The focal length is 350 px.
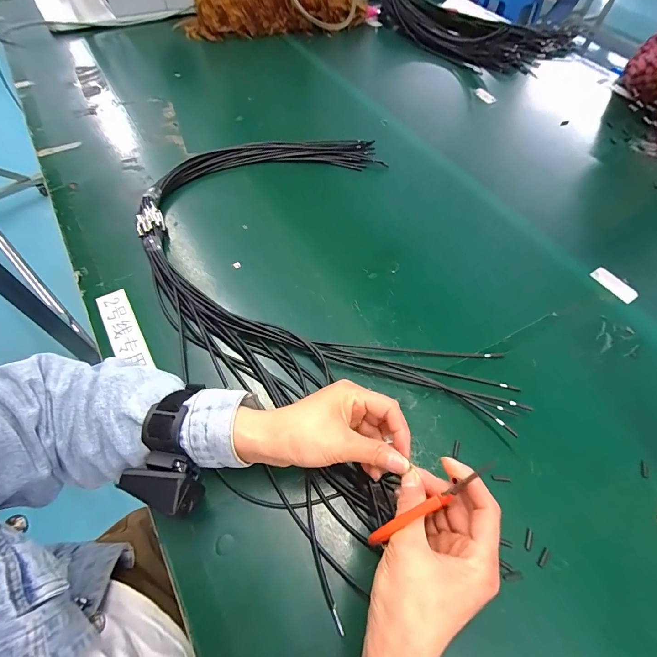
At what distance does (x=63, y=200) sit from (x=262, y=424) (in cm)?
51.5

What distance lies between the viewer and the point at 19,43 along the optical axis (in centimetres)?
80.2

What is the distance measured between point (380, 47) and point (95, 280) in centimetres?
103.5

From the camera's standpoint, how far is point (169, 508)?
0.267 m

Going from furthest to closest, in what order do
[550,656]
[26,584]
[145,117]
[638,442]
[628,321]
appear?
[145,117] → [628,321] → [638,442] → [550,656] → [26,584]

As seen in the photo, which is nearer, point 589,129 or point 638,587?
point 638,587

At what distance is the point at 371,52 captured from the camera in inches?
39.73

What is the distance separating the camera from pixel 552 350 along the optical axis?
1.420 ft

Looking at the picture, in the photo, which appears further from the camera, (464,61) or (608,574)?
(464,61)

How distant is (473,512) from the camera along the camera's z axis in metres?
0.237

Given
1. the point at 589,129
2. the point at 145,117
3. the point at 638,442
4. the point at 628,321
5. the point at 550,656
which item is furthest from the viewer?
the point at 589,129

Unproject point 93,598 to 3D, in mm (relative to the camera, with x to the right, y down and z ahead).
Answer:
(-234, 269, 357)

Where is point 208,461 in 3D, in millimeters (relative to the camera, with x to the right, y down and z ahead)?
(-98, 108, 289)

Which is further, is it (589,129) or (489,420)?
(589,129)

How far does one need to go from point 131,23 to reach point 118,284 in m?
0.867

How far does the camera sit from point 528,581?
1.020 feet

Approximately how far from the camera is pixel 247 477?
338 mm

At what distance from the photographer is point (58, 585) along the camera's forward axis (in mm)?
247

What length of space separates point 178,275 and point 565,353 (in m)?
0.494

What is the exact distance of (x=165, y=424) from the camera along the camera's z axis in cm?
28.4

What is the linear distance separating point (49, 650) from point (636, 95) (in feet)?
3.965

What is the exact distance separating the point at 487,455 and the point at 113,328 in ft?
1.436

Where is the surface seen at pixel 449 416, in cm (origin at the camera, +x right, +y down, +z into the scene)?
(12.9, 9.5, 38.1)
